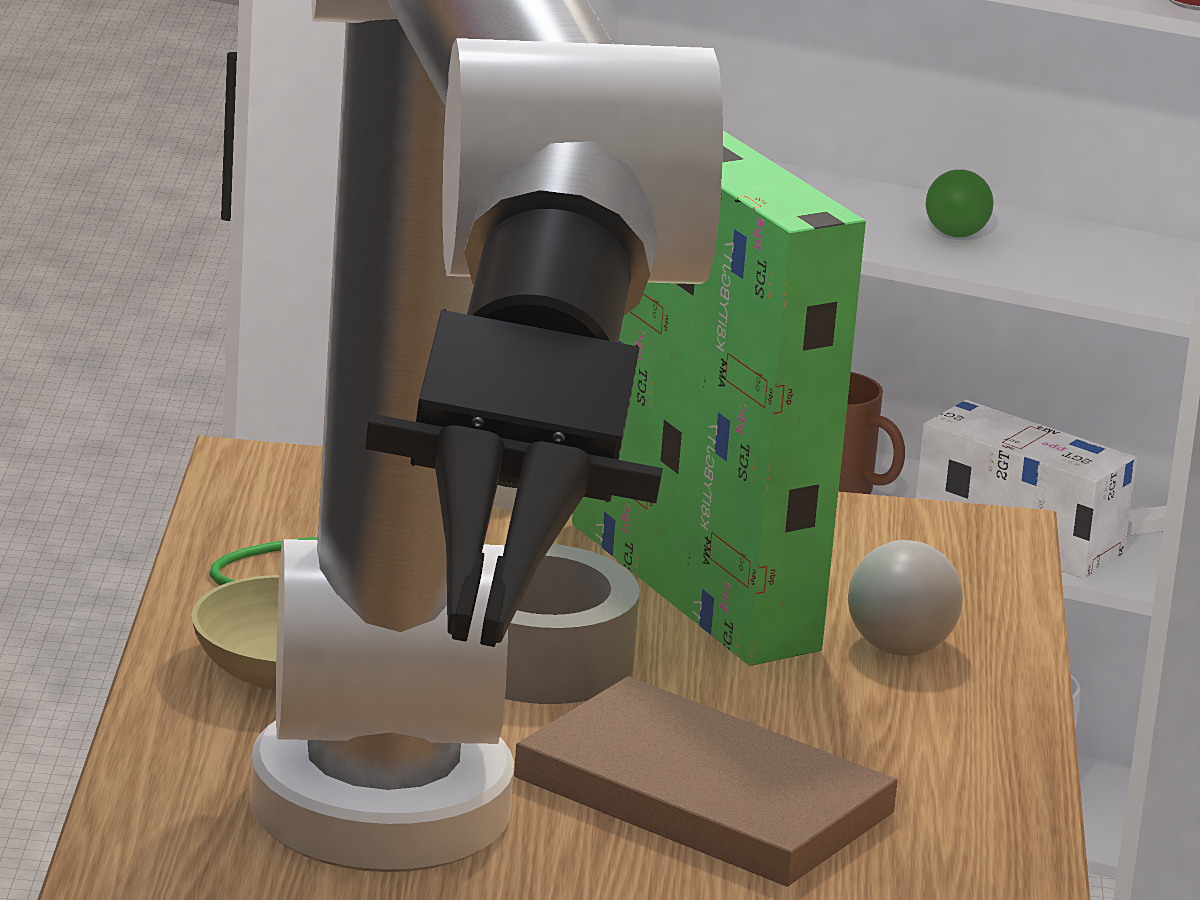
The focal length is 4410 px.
[request] Find the distance between the ball at (905, 597) and the camera. In feet, please. Answer in a sentence.
[reply] I'd estimate 8.3 feet.
[request] Is the box at (744, 417) in excess of 3.6 feet from the lens?
[reply] Yes
[request] Is the distance from the camera to the spot at (535, 764) greater than the distance to the spot at (222, 281)?
[reply] No
[request] depth check: the spot at (1086, 66) vs the spot at (677, 420), which is farther
Answer in a sentence.
[reply] I think the spot at (1086, 66).
[request] distance the box at (744, 417) and the ball at (905, 597)
In feet, please. Tell me briefly.
[reply] Just about 0.5 feet.
